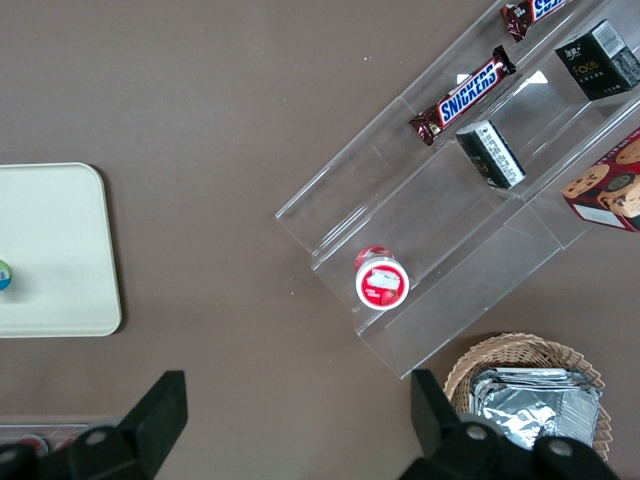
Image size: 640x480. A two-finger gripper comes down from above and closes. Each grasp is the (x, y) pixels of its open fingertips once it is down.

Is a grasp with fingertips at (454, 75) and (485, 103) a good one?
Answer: Yes

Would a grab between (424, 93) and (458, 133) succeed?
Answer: No

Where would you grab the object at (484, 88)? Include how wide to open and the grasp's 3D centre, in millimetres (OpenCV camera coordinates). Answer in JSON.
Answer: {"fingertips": [[436, 78], [492, 108]], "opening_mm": 84, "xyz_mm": [183, -193, 503]}

